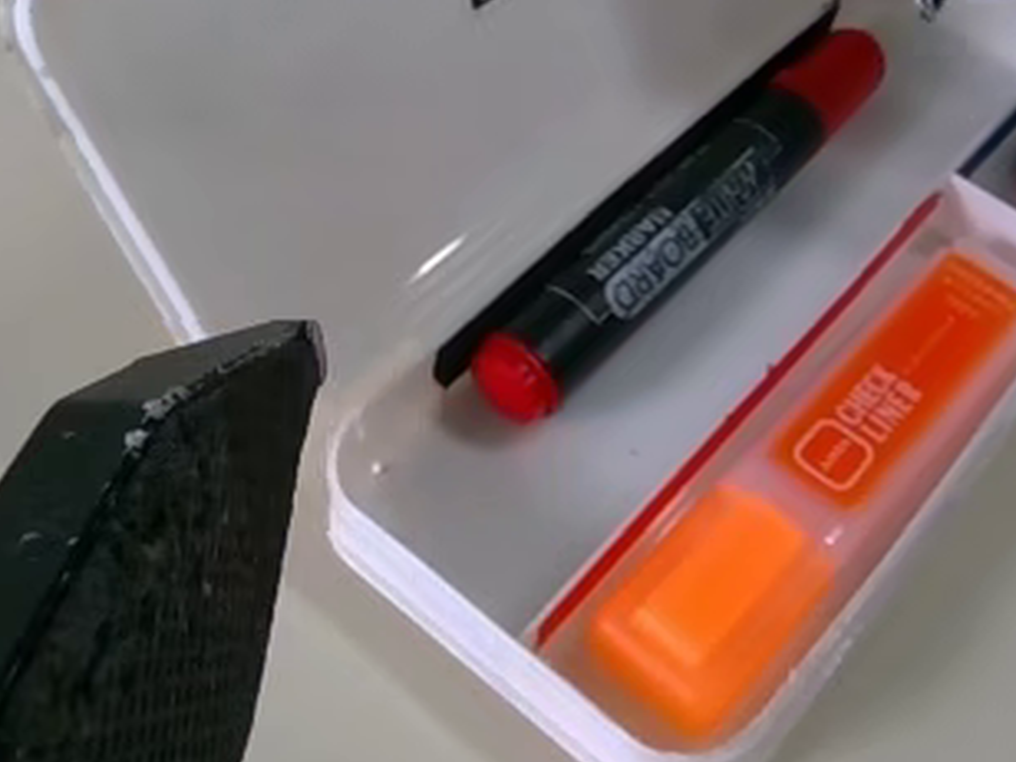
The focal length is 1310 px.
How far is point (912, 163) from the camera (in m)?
0.288
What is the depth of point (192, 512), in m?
0.076
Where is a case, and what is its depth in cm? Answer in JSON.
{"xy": [361, 37], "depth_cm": 21.1}
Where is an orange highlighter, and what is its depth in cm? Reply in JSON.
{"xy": [704, 621], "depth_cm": 20.4}
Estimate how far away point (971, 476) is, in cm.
23.7
